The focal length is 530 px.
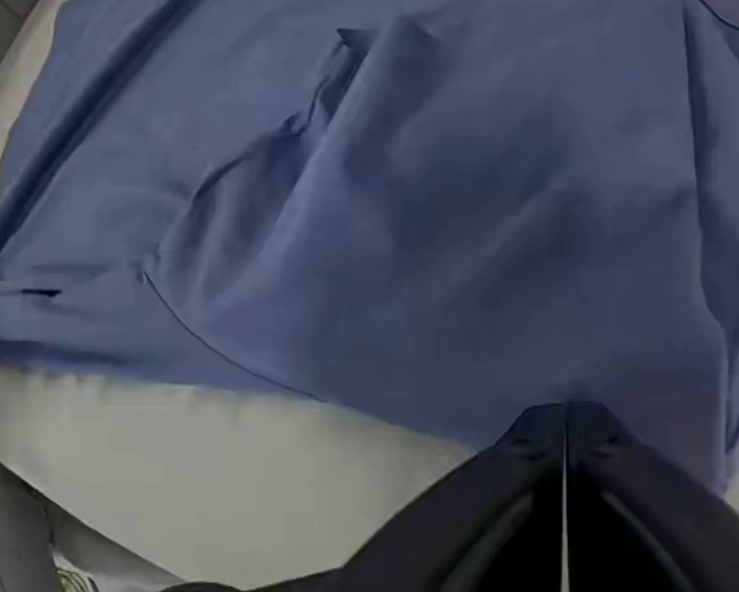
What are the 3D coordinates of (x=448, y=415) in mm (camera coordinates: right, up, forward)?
(23, -38, 165)

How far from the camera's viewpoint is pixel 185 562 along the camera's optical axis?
0.741 ft

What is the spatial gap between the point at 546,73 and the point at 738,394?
127 mm

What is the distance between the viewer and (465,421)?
0.162 meters

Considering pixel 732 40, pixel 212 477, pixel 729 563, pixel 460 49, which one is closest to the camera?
pixel 729 563

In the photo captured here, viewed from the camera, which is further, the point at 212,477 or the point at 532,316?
the point at 212,477

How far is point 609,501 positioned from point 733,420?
0.263 ft

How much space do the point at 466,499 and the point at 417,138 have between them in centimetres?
13.7

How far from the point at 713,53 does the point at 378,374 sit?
0.162 metres

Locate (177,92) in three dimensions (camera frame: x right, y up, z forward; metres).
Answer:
(-0.130, 0.119, 0.318)

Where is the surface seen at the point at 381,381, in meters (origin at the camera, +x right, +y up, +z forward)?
(0.003, -0.028, 0.178)

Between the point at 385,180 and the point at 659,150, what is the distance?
9.5 centimetres

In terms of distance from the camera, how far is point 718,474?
4.83 inches

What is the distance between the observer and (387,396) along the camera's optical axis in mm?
176

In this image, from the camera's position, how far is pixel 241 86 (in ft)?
0.917

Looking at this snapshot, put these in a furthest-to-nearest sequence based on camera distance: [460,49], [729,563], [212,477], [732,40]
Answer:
[212,477]
[460,49]
[732,40]
[729,563]

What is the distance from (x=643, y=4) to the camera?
0.160 meters

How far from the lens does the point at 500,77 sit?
0.176 metres

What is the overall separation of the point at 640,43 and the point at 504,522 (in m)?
0.167

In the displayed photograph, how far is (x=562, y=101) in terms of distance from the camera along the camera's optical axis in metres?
0.163

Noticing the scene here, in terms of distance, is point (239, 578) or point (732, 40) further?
point (239, 578)

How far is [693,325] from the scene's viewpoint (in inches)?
5.07

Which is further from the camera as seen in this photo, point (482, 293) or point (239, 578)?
point (239, 578)
